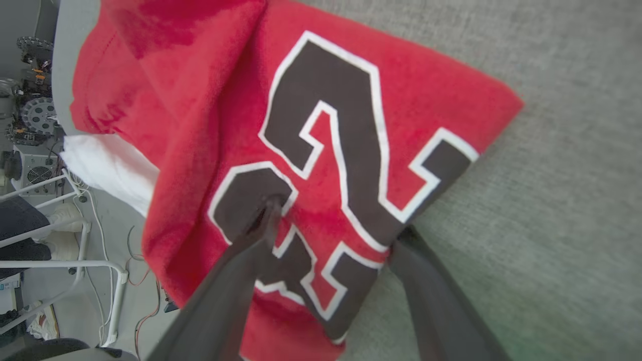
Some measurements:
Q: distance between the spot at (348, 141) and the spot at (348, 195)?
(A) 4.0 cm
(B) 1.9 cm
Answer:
B
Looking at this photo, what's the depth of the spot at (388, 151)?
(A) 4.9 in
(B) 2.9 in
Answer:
B
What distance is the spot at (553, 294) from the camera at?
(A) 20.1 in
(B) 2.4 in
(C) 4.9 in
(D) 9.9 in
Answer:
B
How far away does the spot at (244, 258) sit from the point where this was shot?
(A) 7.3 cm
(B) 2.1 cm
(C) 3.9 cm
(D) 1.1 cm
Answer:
A
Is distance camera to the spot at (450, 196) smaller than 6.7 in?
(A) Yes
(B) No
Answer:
A
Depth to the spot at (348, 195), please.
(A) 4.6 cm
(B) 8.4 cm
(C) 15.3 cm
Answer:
B
